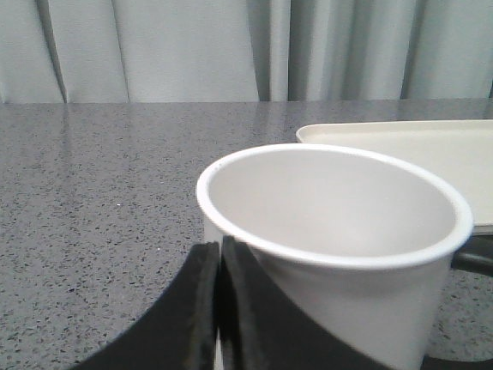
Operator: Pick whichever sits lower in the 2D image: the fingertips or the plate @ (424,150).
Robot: The fingertips.
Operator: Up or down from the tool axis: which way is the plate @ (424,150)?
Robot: Down.
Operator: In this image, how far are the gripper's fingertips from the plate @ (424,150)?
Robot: Around 37.7 centimeters.
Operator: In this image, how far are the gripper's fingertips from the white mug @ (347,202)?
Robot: Around 10.1 centimeters.
